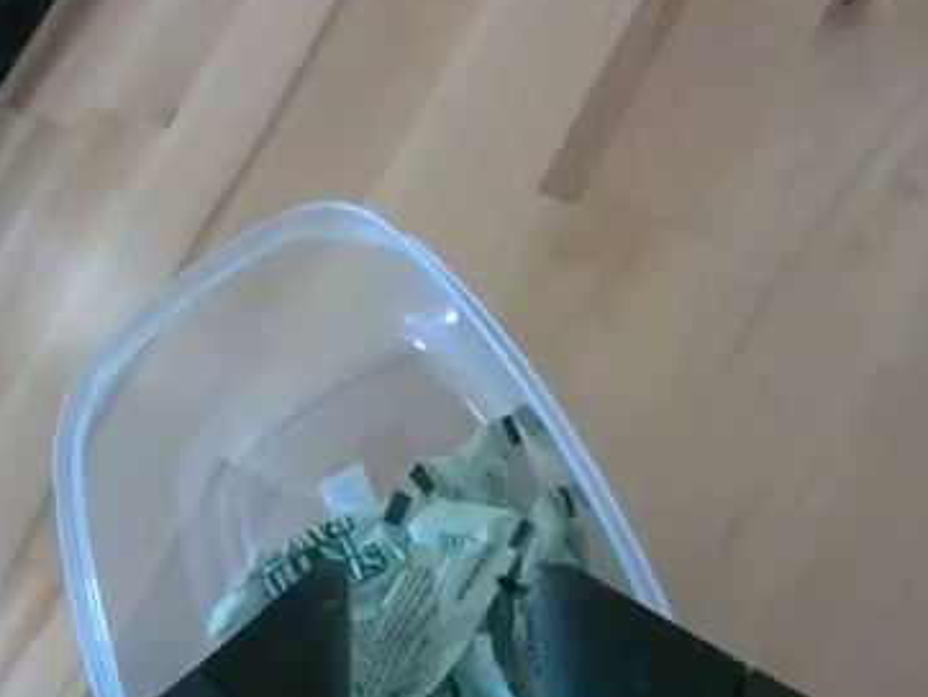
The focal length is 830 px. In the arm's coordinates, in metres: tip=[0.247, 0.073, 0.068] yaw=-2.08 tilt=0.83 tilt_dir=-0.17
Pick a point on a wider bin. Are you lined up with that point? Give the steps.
Wider bin: at (316, 365)
Going straight down, the gripper lands at: (512, 652)
Error right in the image ≈ -0.049 m
Error up in the image ≈ 0.079 m
Image right, in the arm's axes = (cos(yaw), sin(yaw)) = (cos(-2.08), sin(-2.08)) = (-0.487, -0.873)
Image up, in the arm's axes = (-sin(yaw), cos(yaw)) = (0.873, -0.487)
Move = error right * image right + error up * image up = -0.049 * (-0.487, -0.873) + 0.079 * (0.873, -0.487) = (0.093, 0.004) m
Target = tip + move = (0.247, 0.073) + (0.093, 0.004) = (0.340, 0.077) m
Distance to move = sqrt(0.093^2 + 0.004^2) = 0.093 m
Lined up (within 0.02 m)? 0.093 >= 0.02, so no
